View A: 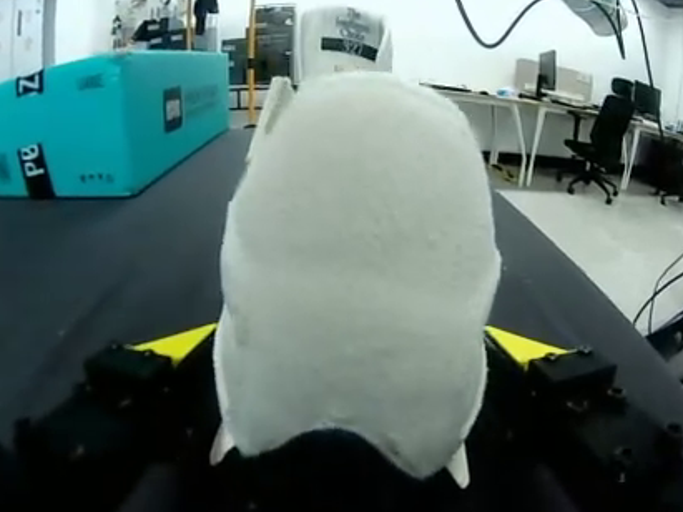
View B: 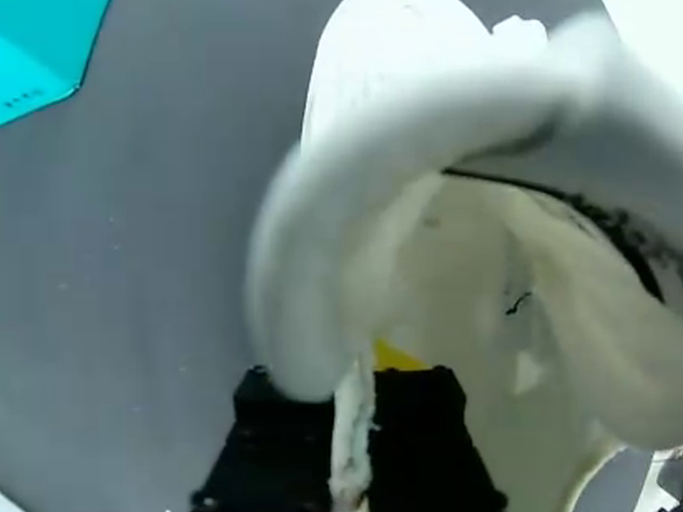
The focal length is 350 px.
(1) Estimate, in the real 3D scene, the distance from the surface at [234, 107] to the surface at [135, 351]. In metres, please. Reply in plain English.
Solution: About 0.15 meters.
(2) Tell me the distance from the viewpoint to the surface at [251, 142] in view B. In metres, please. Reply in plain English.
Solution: That's 0.17 meters.
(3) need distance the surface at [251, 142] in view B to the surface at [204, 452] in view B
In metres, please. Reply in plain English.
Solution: Somewhere around 0.18 meters.
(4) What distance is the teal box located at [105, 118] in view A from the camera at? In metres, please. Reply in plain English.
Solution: The depth is 0.28 meters.
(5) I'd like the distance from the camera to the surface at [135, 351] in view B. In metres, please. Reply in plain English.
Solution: I'd say 0.17 meters.
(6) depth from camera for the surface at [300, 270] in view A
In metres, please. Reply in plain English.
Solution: Looks like 0.06 meters.
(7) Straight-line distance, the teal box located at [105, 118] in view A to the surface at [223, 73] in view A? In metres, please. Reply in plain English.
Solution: Straight line: 0.36 meters.
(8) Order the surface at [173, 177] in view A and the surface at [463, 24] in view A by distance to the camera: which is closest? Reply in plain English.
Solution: That would be the surface at [173, 177] in view A.
